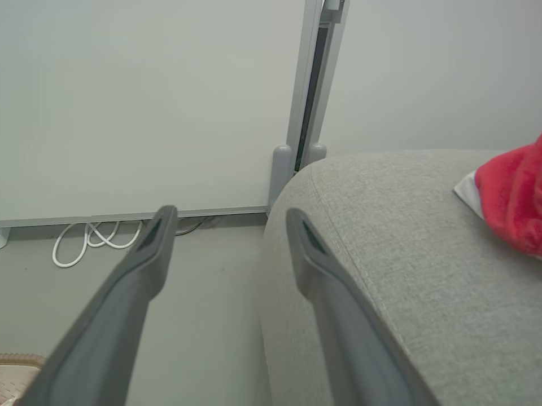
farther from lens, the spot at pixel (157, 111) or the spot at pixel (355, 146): the spot at pixel (355, 146)
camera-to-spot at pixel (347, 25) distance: 0.487 metres
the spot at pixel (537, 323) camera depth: 0.156 metres
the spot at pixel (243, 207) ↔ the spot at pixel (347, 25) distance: 0.420 metres
